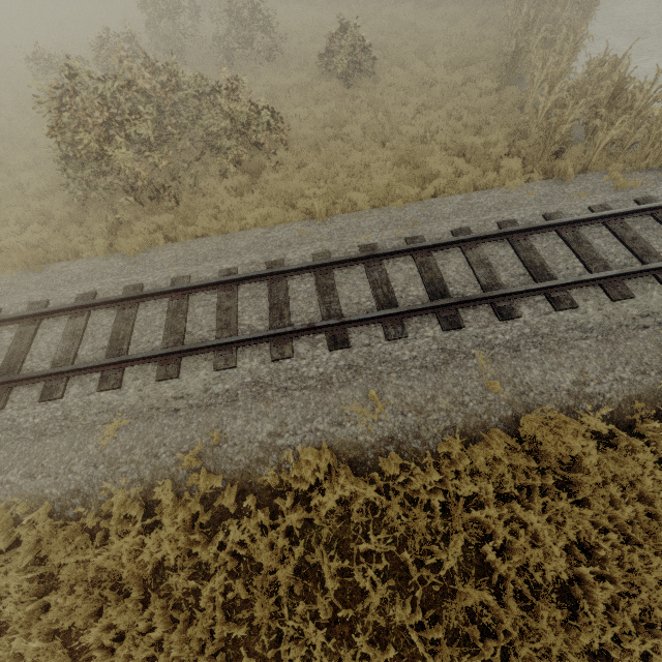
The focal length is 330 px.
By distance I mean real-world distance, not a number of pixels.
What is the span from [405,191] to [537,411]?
604cm

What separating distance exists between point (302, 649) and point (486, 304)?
5.87 m

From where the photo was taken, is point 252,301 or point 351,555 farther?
point 252,301

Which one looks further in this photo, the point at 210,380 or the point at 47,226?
the point at 47,226

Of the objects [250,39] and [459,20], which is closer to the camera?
[250,39]

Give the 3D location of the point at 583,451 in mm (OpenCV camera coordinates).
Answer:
(3787, 1805, 4957)

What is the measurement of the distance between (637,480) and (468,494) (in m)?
2.37

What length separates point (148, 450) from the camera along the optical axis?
536 cm

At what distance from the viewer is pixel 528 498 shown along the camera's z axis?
16.4 ft

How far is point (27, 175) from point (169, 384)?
10.5m

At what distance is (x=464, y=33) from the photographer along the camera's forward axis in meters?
15.0

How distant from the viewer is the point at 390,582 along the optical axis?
14.5 ft

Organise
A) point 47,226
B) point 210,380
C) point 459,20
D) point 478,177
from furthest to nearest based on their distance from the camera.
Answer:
1. point 459,20
2. point 47,226
3. point 478,177
4. point 210,380

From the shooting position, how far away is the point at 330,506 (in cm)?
461

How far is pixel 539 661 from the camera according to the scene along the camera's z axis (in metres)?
3.72

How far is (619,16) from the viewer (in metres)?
15.6

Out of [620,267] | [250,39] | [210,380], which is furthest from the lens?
[250,39]

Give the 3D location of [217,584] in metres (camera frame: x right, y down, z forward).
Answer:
(-1.57, 3.52, 4.59)

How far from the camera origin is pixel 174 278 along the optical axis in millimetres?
7191

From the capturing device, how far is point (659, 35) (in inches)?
555

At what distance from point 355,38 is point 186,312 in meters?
11.4

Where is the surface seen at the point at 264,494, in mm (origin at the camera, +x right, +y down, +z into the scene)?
(-1055, 2593, 5234)

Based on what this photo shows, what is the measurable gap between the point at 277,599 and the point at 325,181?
981 cm
